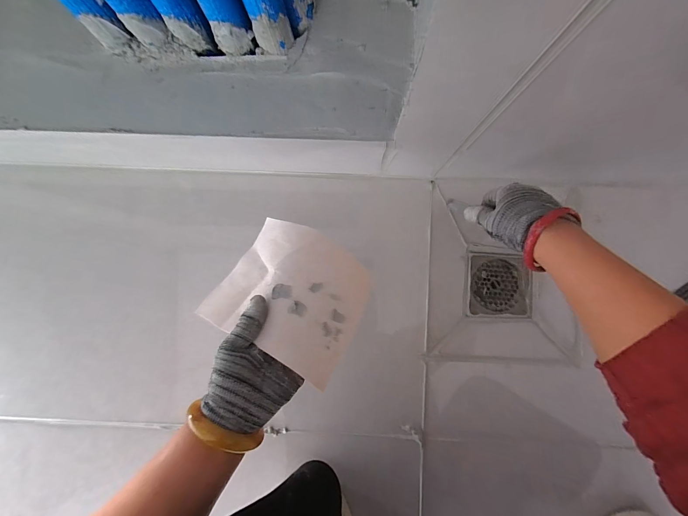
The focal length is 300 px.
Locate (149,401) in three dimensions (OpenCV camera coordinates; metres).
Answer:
(-0.300, 0.221, 0.469)

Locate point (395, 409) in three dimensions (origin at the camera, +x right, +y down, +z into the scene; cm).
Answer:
(7.7, 22.6, 45.4)

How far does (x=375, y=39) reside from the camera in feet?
1.088

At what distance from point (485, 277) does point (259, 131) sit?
1.245 ft

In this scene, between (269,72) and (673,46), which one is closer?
(269,72)

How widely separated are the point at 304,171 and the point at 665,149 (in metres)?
0.549

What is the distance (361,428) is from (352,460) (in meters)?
0.054

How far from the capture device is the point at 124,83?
1.125ft

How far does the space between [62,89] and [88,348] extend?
1.156 ft

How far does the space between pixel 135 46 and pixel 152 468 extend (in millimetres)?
421

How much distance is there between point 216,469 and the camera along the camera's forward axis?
0.264 metres

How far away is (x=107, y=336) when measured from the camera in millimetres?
460

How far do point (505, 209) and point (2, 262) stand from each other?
27.85 inches

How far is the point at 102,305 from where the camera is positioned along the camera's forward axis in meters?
0.465

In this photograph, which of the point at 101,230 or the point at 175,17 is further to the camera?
the point at 101,230

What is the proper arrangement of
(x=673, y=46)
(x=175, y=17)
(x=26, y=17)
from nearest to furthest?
(x=175, y=17)
(x=26, y=17)
(x=673, y=46)

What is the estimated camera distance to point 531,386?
27.38 inches

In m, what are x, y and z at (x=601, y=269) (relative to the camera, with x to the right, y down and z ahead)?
(0.212, 0.009, 0.250)

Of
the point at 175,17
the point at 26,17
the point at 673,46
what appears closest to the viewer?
the point at 175,17

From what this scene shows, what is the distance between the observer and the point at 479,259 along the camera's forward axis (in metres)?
0.460

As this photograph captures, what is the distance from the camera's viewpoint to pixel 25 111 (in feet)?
1.132

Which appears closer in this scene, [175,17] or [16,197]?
[175,17]

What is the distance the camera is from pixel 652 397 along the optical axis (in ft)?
0.656
